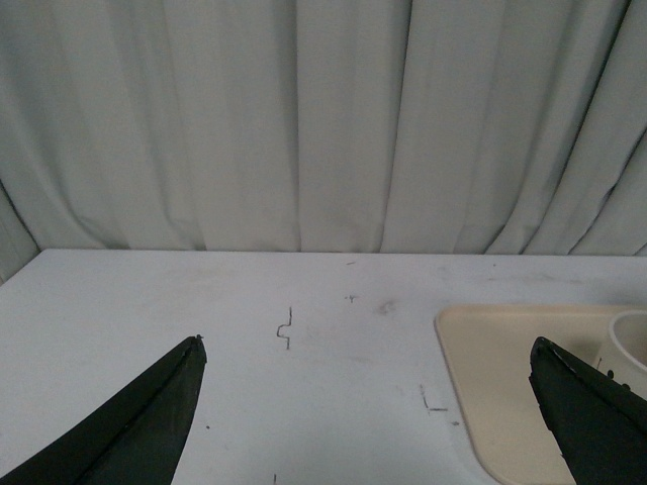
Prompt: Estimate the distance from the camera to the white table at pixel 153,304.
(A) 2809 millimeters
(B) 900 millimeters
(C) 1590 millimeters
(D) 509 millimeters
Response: D

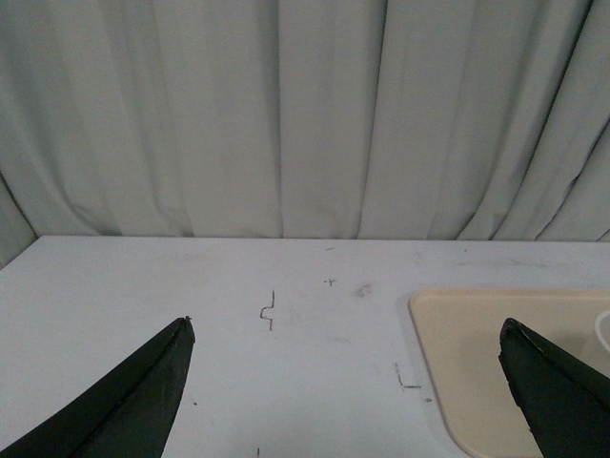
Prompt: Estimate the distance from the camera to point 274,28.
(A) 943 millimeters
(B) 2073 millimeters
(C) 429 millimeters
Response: C

